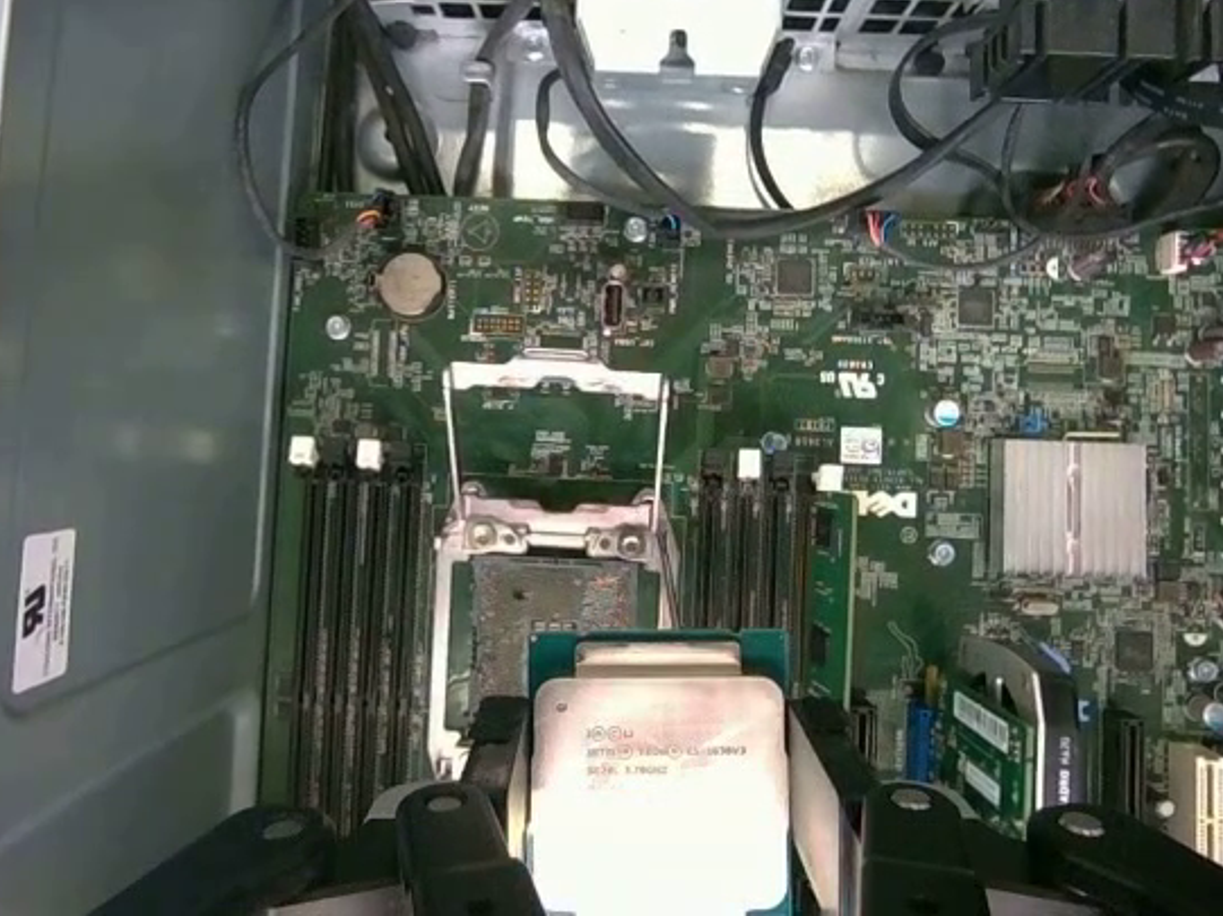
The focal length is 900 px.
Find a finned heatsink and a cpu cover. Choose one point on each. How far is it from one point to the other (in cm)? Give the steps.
Finned heatsink: at (1070, 503), depth: about 27.2 cm
Cpu cover: at (559, 424), depth: about 28.6 cm
Difference across the image: about 15.8 cm
Depth difference = 28.6 - 27.2 = 1.4 cm
Total distance = sqrt(difference across the image^2 + depth difference^2) = sqrt(15.8^2 + 1.4^2) = 15.9 cm
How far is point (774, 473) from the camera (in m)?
0.269
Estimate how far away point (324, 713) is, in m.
0.278
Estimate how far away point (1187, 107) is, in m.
0.218
